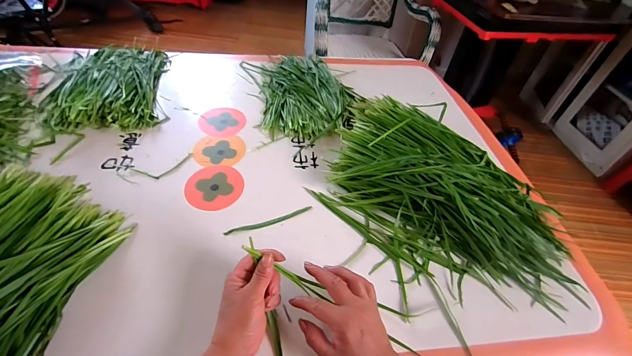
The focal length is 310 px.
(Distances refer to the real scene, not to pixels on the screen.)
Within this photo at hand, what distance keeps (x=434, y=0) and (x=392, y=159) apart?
1.595 m

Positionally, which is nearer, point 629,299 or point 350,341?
point 350,341

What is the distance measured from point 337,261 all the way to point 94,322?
31.1 cm

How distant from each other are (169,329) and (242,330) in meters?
0.111

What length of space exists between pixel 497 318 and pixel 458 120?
0.457 metres

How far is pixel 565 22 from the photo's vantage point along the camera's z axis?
131.2 centimetres

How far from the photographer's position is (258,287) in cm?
35.1

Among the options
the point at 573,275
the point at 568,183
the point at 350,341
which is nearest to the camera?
the point at 350,341

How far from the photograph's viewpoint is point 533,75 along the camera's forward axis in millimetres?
2103

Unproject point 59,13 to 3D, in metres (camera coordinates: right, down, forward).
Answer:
(-1.743, -1.118, 2.125)

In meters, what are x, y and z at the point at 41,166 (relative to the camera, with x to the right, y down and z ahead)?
(-0.449, -0.020, 0.511)

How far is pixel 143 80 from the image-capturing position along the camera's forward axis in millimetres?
680

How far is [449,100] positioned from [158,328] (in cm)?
75.6

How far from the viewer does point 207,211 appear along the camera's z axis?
0.499m

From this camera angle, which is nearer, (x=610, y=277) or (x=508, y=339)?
(x=508, y=339)

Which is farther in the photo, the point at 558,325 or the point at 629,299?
the point at 629,299

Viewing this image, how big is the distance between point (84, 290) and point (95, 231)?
0.075 m

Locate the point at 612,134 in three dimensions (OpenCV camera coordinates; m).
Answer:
(1.656, -0.241, 1.743)

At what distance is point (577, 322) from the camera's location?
0.427 metres

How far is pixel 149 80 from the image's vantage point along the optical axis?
0.692 meters

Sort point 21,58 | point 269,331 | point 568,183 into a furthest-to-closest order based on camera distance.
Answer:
point 568,183 > point 21,58 > point 269,331

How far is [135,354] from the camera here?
0.357 meters

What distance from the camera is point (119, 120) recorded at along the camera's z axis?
0.590 meters
